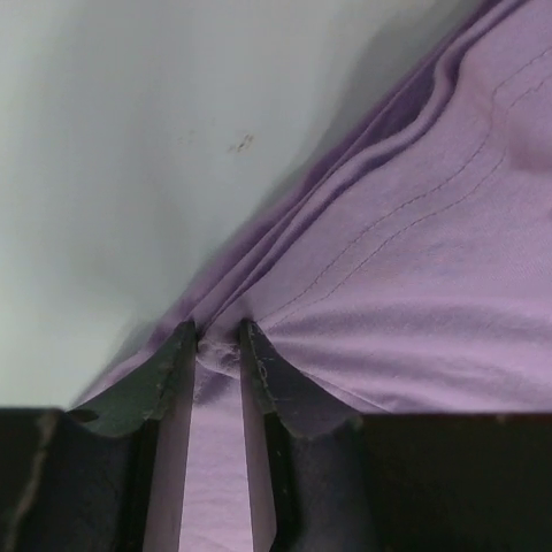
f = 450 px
Measure the gap from the fingertips to the cloth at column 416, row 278. Use inches. Number only.
2.7
